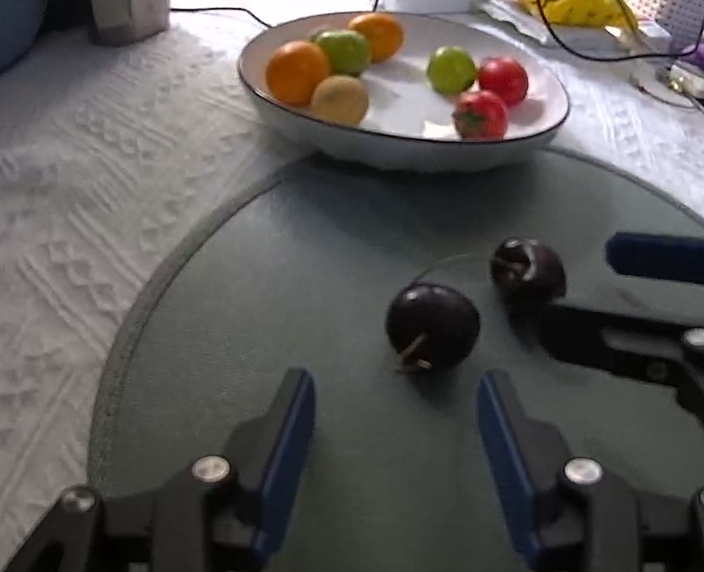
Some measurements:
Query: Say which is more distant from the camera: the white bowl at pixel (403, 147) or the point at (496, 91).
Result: point at (496, 91)
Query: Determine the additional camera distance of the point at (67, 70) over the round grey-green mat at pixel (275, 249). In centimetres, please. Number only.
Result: 8.8
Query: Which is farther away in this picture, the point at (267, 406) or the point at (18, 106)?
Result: point at (18, 106)
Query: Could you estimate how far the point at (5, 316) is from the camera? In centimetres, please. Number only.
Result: 14.1
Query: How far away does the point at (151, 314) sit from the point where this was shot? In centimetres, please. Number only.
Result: 15.0
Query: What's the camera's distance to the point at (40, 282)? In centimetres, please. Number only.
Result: 15.3
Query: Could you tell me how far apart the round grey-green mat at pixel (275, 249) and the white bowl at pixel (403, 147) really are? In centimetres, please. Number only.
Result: 6.2
